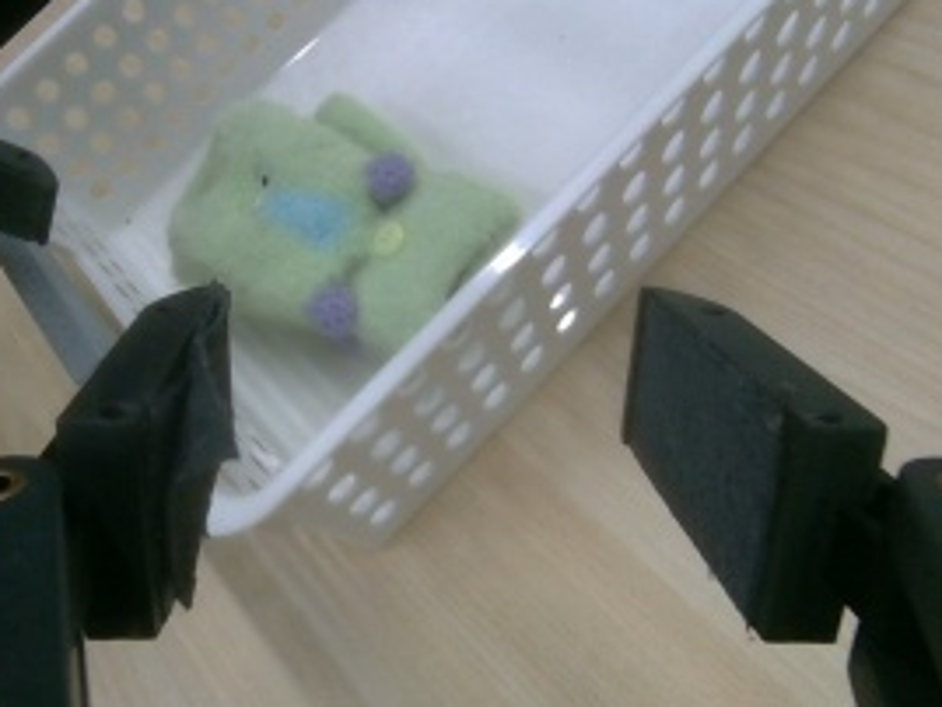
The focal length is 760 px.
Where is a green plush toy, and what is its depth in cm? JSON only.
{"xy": [337, 232], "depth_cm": 23.4}
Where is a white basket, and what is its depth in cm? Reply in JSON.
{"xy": [586, 19], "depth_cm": 29.2}
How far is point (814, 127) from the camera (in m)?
0.238
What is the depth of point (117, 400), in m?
0.070
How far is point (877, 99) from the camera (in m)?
0.234
